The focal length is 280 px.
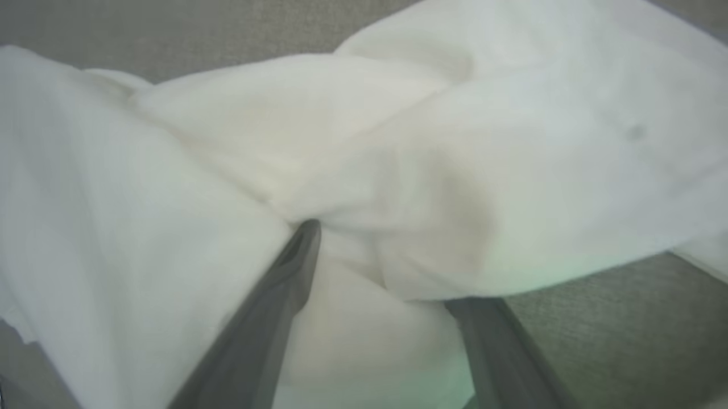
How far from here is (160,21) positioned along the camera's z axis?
136mm

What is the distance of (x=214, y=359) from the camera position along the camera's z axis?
5.8 cm

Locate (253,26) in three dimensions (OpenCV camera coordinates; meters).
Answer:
(-0.051, -0.082, 0.126)

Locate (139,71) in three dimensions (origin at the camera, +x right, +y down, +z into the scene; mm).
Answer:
(-113, -67, 135)

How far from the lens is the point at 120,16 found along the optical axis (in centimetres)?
14.2

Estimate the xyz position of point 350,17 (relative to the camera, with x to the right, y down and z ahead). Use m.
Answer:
(-0.006, -0.080, 0.118)

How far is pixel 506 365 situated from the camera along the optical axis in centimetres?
6.1

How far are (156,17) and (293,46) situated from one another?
0.268ft

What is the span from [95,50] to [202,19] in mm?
68

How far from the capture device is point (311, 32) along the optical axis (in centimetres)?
12.0

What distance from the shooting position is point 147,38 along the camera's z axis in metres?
0.137

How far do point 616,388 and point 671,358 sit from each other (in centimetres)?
2.1

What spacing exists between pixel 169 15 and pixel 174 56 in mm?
25

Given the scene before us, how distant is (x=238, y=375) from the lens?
0.191 ft

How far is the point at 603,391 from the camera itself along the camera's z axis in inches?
3.68

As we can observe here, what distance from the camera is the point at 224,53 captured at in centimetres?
12.7
